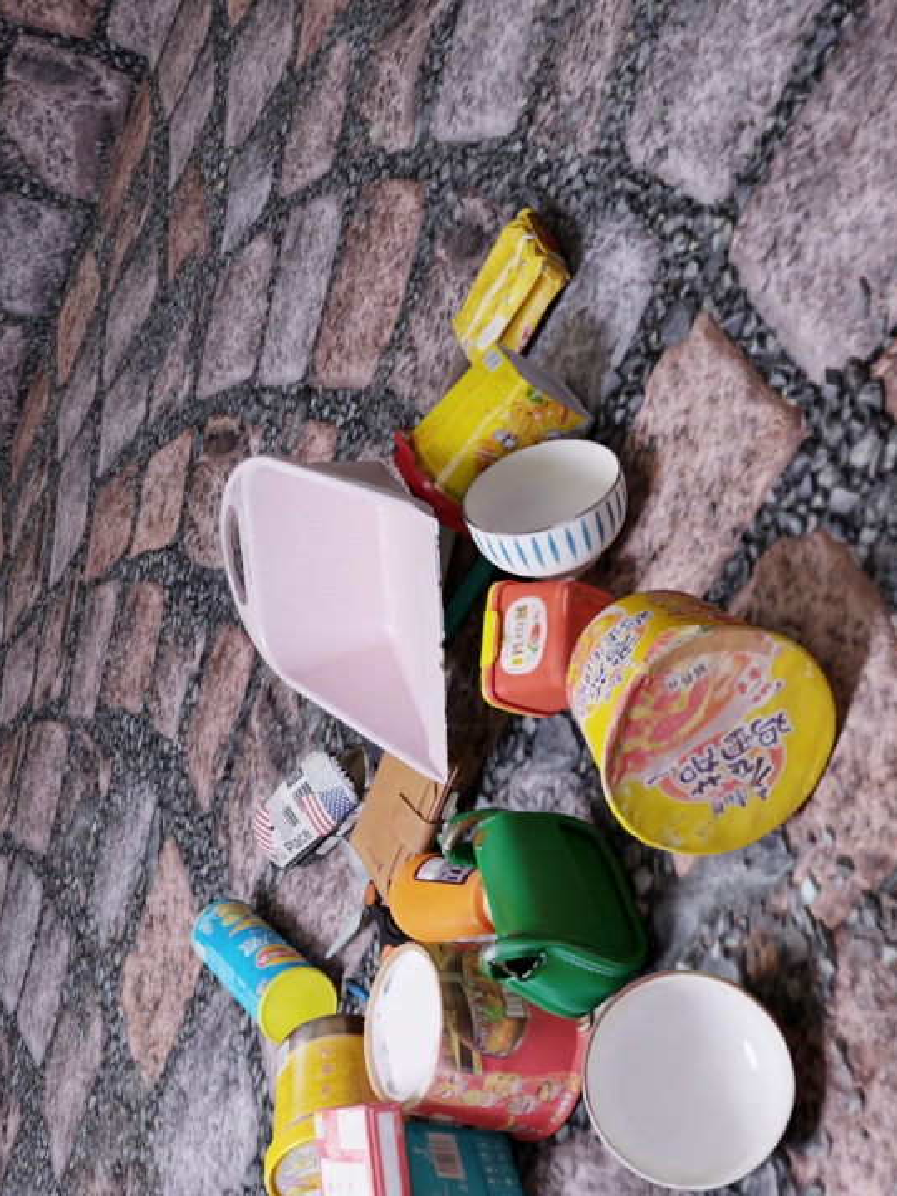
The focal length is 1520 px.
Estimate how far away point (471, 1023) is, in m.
0.970
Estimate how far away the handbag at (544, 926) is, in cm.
97.2
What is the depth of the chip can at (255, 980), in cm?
139.8
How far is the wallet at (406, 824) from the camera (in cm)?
121.4
